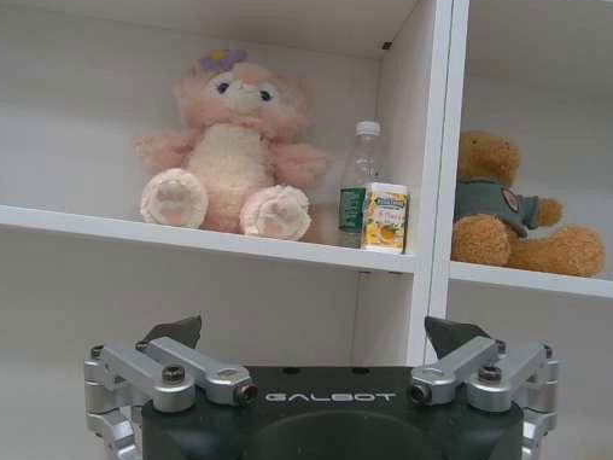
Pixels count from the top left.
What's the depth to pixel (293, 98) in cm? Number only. 65.1
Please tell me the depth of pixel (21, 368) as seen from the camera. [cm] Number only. 65.5
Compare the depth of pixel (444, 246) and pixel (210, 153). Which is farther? pixel (210, 153)
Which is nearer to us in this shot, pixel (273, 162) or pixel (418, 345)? pixel (418, 345)
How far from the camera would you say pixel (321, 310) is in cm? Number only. 71.8
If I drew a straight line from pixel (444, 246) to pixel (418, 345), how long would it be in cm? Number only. 10.6
